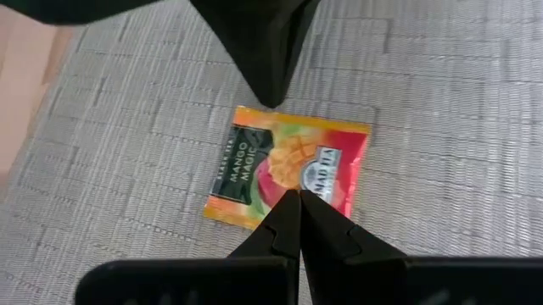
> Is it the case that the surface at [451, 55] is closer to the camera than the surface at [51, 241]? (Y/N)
Y
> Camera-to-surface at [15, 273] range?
~174 mm
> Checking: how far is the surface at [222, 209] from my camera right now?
~151 mm
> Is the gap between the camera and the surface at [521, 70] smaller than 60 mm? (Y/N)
N
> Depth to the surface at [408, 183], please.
~132 mm
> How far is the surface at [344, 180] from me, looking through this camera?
~137 mm
